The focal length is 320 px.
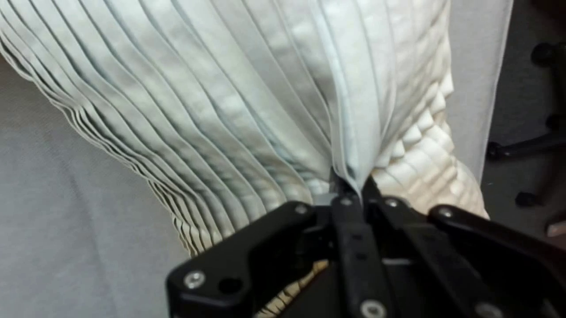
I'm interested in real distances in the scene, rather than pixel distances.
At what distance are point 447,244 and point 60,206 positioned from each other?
1.438 ft

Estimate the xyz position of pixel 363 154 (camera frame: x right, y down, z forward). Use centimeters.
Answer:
(3.4, -0.2, 14.0)

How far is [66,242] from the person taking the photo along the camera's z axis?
40.8 cm

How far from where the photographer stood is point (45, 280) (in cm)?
41.3

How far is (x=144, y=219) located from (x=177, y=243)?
0.058m

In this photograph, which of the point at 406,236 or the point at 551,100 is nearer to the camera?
the point at 406,236

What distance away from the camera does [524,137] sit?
4.122 feet

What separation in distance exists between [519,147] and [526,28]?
1.330 feet

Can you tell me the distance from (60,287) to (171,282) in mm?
449

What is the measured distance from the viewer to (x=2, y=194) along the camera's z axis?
0.366 m

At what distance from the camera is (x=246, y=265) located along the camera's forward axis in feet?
0.303

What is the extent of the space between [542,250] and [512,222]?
1.607 metres

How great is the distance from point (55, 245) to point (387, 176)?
1.397ft

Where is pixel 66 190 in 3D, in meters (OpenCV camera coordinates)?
(-0.263, 0.038, 0.390)

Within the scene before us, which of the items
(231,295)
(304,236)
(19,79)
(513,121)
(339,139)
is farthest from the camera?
(513,121)

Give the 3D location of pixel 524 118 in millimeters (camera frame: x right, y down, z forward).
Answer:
(898, -154, 1222)

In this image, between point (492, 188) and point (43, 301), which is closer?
point (43, 301)

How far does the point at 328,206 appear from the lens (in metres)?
0.133

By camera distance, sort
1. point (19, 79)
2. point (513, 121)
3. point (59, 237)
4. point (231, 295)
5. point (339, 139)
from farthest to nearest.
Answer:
1. point (513, 121)
2. point (59, 237)
3. point (19, 79)
4. point (339, 139)
5. point (231, 295)

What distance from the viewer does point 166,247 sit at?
45.9cm

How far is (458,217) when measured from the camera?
0.380 feet

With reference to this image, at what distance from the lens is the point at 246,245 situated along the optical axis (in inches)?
3.93
